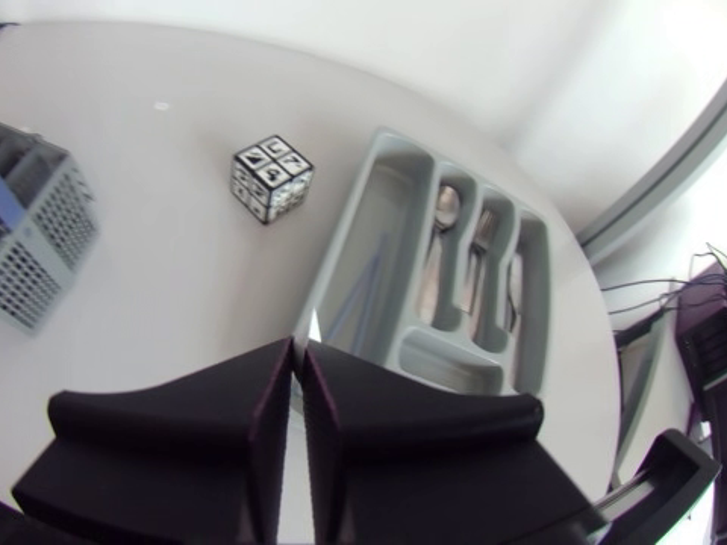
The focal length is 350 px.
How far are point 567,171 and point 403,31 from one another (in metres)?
0.508

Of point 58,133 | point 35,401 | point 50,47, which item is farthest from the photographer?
point 50,47

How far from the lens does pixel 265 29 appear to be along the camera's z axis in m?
0.524

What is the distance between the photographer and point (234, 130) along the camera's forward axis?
16.00 inches

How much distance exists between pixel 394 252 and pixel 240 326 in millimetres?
192

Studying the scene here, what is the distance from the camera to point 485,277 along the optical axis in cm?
42.5

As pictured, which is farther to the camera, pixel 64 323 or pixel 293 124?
pixel 293 124

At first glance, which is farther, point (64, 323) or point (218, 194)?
point (218, 194)

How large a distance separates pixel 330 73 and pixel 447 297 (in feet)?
1.458

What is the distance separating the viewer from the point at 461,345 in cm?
32.4

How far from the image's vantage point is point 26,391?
0.619 feet

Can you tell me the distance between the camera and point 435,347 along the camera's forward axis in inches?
12.94

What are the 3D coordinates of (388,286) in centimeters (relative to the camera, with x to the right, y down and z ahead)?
(2.7, 1.6, 37.1)

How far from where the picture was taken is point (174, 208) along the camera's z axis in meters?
0.329

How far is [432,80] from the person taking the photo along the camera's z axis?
0.599 m

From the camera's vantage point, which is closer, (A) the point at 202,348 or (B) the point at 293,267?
(A) the point at 202,348

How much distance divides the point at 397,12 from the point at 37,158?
0.588m

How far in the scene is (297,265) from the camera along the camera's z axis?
0.352 meters

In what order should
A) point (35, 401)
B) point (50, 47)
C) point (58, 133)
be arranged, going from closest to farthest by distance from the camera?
point (35, 401) → point (58, 133) → point (50, 47)

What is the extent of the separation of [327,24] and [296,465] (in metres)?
0.675

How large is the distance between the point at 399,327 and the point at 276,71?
46.6cm

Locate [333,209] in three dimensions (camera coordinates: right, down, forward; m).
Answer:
(-0.034, -0.074, 0.401)

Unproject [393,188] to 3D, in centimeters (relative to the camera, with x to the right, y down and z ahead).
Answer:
(4.1, -11.0, 44.8)
